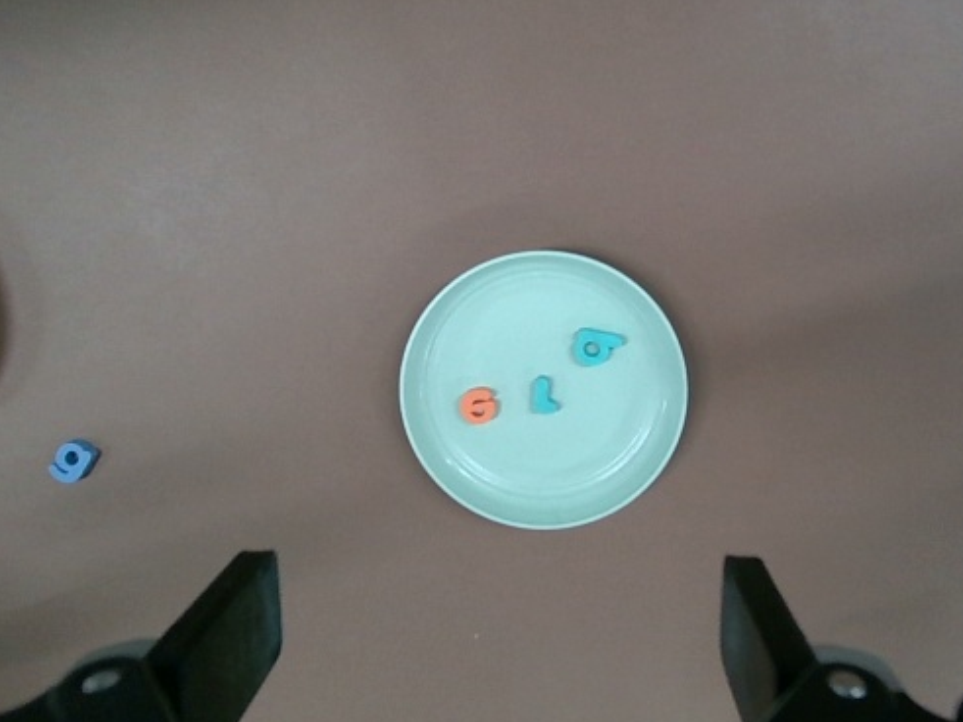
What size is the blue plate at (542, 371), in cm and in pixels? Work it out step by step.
Real size ≈ 19.8 cm
Edge pixels: (401, 390), (687, 390)
Size in the image = 687 - 401 = 286 px
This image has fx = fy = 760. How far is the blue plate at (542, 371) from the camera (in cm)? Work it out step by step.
Distance = focal length * real size / size in the image = 760 * 19.8 / 286 = 52.6 cm
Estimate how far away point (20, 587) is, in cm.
58.3
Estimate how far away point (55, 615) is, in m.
0.587
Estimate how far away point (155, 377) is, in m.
0.553
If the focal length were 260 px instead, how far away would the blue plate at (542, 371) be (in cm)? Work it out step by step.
Distance = focal length * real size / size in the image = 260 * 19.8 / 286 = 18.0 cm
